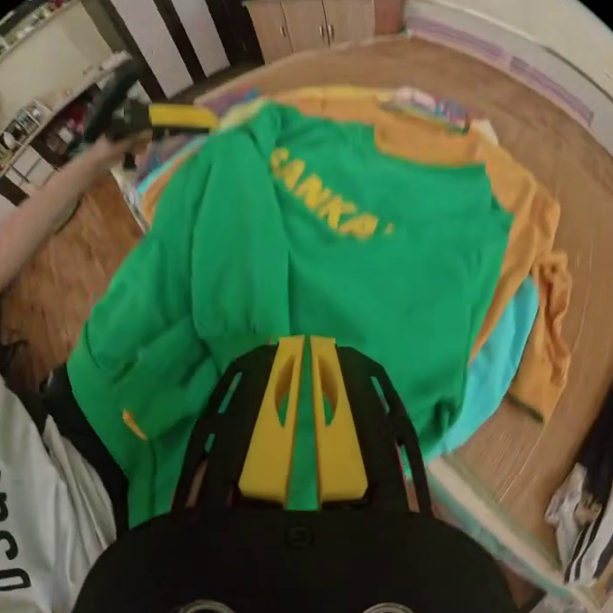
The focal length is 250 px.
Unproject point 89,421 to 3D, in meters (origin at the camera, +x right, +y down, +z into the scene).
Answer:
(-0.263, 0.130, 0.204)

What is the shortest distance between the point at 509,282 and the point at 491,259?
4.4cm

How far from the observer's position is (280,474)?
56 millimetres

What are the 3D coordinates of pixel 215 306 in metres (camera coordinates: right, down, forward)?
(-0.097, -0.001, 0.253)

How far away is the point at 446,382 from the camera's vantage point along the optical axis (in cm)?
20.5

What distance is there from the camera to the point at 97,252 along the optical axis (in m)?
1.24

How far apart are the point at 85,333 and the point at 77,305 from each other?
1.42m

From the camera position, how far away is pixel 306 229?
30.4cm

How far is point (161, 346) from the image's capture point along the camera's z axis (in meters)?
0.25

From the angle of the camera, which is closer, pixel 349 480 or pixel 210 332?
pixel 349 480

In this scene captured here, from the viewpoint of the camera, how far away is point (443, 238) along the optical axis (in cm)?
27.1

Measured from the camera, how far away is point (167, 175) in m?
0.41

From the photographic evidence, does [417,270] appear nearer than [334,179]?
Yes

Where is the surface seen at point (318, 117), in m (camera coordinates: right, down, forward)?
(0.025, -0.345, 0.383)

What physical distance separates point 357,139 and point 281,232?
244 millimetres

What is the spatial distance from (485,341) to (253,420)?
0.985ft

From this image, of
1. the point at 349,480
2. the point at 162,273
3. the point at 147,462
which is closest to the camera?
the point at 349,480

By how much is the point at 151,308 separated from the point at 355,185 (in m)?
0.32

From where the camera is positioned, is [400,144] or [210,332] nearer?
[210,332]

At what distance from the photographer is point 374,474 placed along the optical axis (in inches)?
2.21

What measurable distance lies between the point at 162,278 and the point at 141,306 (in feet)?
0.15

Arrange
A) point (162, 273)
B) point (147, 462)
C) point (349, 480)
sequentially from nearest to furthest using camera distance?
1. point (349, 480)
2. point (147, 462)
3. point (162, 273)

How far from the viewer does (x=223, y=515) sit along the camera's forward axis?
41 millimetres
